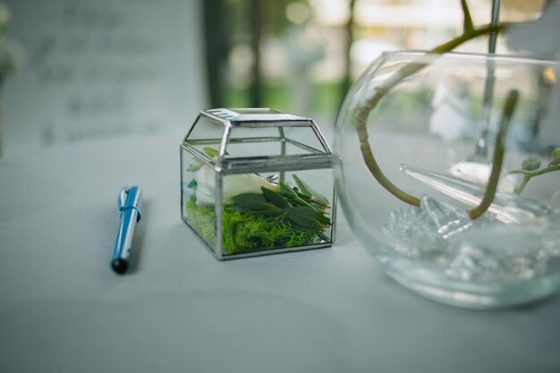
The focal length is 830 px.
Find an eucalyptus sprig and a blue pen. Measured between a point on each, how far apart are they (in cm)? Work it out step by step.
Eucalyptus sprig: at (287, 205), depth: about 65.2 cm
Blue pen: at (126, 226), depth: about 66.0 cm
Difference across the image: about 12.9 cm
Depth difference = 66.0 - 65.2 = 0.8 cm
Total distance = sqrt(difference across the image^2 + depth difference^2) = sqrt(12.9^2 + 0.8^2) = 12.9 cm
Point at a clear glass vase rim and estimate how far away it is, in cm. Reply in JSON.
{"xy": [467, 56], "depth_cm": 58.6}
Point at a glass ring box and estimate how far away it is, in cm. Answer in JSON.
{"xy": [258, 183], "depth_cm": 64.9}
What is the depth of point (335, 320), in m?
0.552
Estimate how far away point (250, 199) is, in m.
0.644
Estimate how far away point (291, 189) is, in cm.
67.1
